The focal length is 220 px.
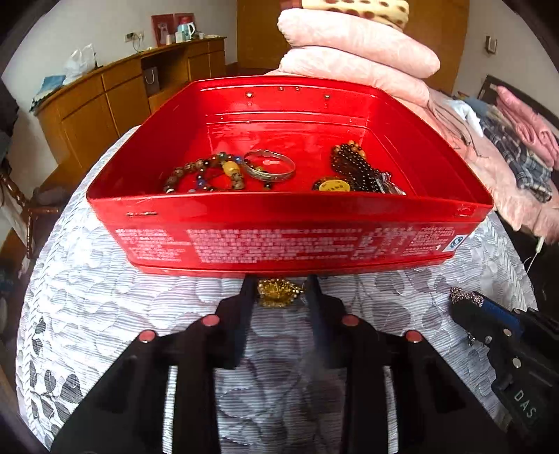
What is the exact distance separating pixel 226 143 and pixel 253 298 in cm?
18.3

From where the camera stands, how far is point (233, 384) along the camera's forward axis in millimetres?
87

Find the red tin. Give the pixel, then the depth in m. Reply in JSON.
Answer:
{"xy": [279, 241], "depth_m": 0.096}

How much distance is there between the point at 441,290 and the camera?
4.75 inches

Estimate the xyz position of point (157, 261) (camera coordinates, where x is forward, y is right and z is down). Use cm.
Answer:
(10.8, -7.1, 1.8)

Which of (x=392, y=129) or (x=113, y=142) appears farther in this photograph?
(x=113, y=142)

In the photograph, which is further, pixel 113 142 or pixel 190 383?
pixel 113 142

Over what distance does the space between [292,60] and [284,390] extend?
930 mm

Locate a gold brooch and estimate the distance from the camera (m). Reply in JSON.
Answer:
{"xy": [277, 292], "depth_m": 0.118}

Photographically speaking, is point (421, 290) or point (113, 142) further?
point (113, 142)

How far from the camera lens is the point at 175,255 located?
0.337 feet

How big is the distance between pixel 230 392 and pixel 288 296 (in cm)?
6.4

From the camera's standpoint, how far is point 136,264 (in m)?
0.111

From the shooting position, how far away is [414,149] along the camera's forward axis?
0.177 meters

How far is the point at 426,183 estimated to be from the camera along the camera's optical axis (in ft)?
0.542

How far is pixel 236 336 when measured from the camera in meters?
0.072

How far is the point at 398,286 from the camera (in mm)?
125

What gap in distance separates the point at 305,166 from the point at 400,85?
77.3 centimetres

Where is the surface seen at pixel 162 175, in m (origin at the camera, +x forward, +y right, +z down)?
(0.159, -0.100, -0.046)
